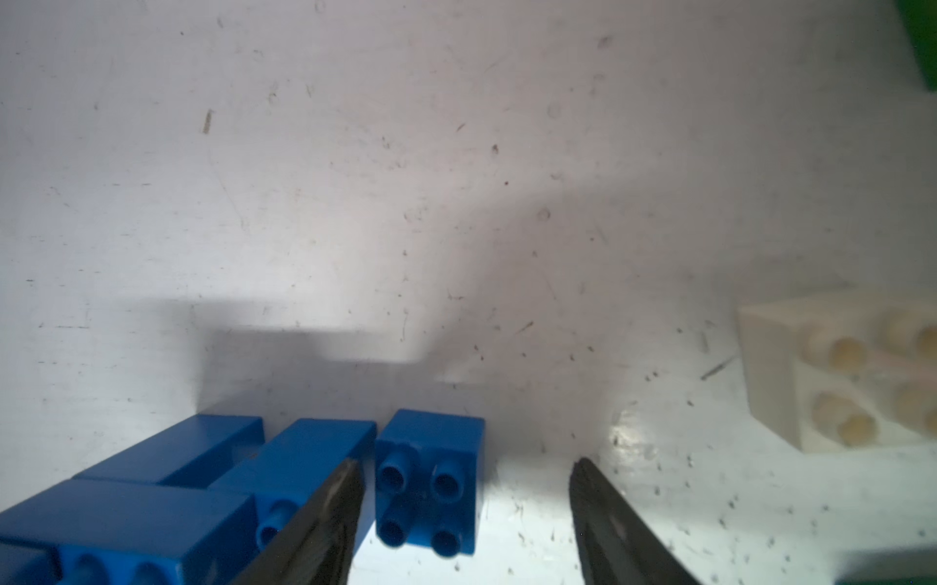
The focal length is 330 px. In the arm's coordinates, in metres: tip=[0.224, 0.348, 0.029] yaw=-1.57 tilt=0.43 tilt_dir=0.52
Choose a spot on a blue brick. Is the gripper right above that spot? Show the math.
Blue brick: at (427, 447)
Where the gripper would land: (468, 476)
Gap right in the image ≈ -0.013 m
Gap up in the image ≈ 0.007 m
Image right, in the arm's axes = (cos(yaw), sin(yaw)) = (cos(-1.57), sin(-1.57)) = (0.001, -1.000)
Image up, in the arm's axes = (-sin(yaw), cos(yaw)) = (1.000, 0.001)
Move = gap right × image right + gap up × image up = -0.013 × (0.001, -1.000) + 0.007 × (1.000, 0.001) = (0.007, 0.013) m
Target = tip + move = (0.224, 0.348) + (0.007, 0.013) = (0.231, 0.361) m
Length of the move = √(0.007² + 0.013²) = 0.015 m
Lined up (within 0.02 m)? 0.015 < 0.02, so yes
